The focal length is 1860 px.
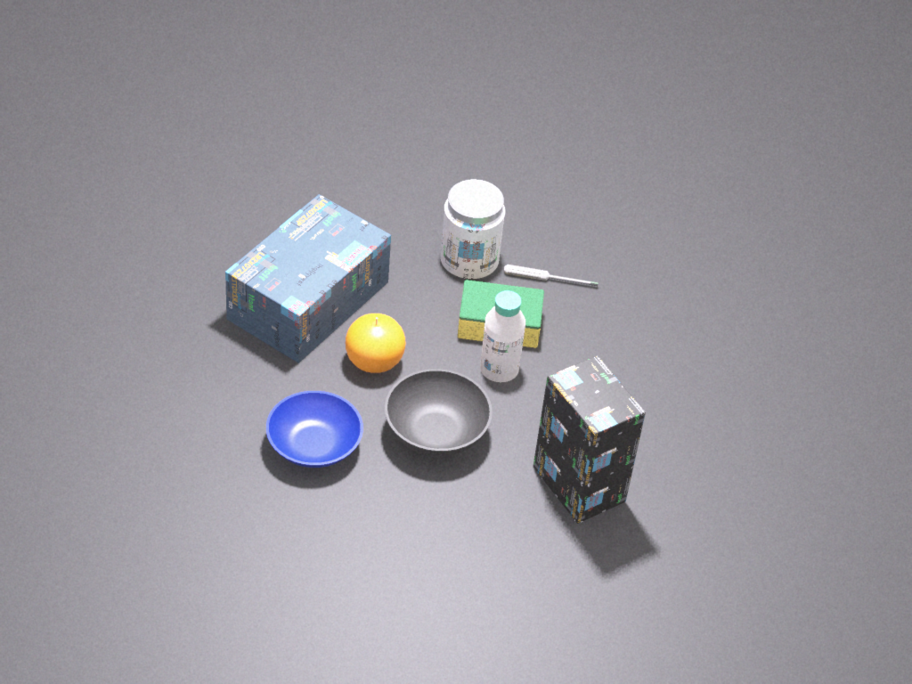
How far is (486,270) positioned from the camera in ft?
7.65

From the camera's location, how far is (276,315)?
2194 millimetres

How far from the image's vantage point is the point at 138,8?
8.750ft

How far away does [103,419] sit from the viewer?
2147 mm

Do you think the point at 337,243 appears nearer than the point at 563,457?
No

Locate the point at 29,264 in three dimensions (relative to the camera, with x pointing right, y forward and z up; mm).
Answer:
(-529, 2306, 96)

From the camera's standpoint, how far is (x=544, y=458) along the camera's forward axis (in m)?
2.11

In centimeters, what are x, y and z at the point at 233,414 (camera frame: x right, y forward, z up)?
(-25.9, 216.5, -8.5)

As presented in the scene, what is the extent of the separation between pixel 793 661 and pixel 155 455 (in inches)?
29.40

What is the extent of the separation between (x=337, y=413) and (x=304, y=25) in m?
0.74

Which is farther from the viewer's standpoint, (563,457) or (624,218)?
(624,218)

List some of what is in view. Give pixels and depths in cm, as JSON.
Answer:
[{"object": "screwdriver", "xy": [540, 274], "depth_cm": 234.2}, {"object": "bowl", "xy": [314, 428], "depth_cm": 215.4}]

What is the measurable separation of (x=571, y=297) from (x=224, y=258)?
439 millimetres

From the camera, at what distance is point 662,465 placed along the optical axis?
2158 mm

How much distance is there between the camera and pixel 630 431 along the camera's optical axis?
201.2cm

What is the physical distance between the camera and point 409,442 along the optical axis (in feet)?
6.90

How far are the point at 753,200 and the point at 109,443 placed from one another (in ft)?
3.02

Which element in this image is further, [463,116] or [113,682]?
[463,116]
